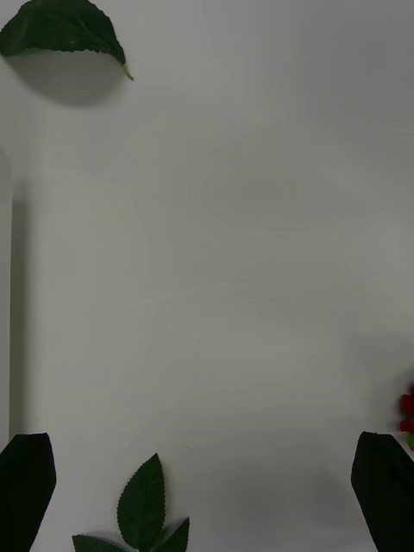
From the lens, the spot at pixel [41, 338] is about 278 mm away.
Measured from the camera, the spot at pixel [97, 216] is 281 mm away.
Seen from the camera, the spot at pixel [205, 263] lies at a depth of 290 mm.
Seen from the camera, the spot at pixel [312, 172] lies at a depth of 297 mm.
